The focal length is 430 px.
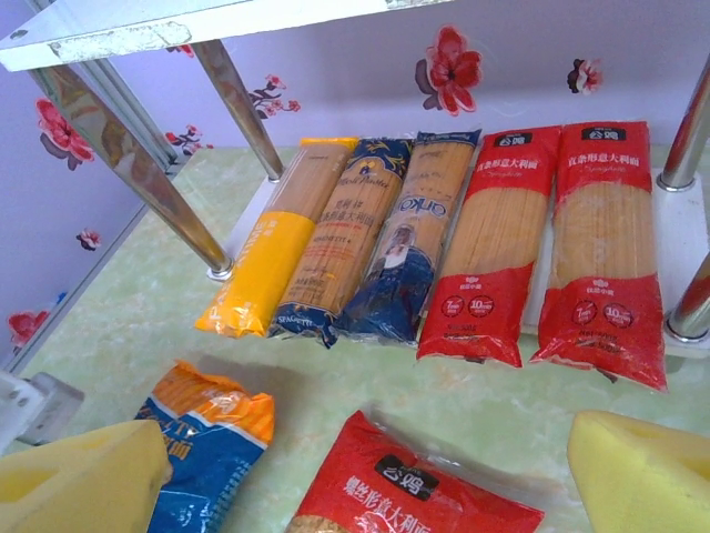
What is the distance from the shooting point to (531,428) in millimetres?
377

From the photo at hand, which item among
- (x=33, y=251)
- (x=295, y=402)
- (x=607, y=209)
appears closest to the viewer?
(x=607, y=209)

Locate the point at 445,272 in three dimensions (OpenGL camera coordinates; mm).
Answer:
(79, -5, -394)

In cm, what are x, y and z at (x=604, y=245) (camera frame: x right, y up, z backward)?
(20.2, 1.7, -35.2)

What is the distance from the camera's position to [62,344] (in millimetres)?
617

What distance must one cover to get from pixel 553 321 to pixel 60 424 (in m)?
0.371

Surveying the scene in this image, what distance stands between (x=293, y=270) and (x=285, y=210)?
0.260 feet

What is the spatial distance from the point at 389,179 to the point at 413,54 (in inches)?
7.16

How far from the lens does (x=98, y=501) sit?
0.072m

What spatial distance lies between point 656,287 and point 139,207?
0.870 metres

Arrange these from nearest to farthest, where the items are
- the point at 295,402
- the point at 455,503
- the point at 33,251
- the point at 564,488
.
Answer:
the point at 455,503 < the point at 564,488 < the point at 295,402 < the point at 33,251

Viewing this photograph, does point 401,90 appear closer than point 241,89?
No

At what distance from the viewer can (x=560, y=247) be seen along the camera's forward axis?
0.376 metres

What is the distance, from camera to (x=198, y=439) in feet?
1.249

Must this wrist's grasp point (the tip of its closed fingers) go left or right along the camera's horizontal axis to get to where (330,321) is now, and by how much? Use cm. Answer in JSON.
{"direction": "left", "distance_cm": 2.8}

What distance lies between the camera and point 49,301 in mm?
736

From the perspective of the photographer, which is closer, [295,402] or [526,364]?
[526,364]

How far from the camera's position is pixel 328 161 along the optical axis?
1.792ft

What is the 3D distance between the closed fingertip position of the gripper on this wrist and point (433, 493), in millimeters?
272

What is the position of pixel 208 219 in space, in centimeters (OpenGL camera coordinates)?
(-24.4, 7.8, -70.0)

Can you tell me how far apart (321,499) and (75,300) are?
23.19 inches

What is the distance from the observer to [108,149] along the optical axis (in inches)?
14.63

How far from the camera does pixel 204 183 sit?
76.6 centimetres

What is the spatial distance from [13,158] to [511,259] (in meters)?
0.746

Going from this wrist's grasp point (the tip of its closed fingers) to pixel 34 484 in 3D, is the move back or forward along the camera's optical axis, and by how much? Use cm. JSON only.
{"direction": "back", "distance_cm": 2.3}

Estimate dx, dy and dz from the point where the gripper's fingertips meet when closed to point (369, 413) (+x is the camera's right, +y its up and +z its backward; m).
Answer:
(0.010, -0.108, -0.334)

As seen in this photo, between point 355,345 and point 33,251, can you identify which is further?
point 33,251
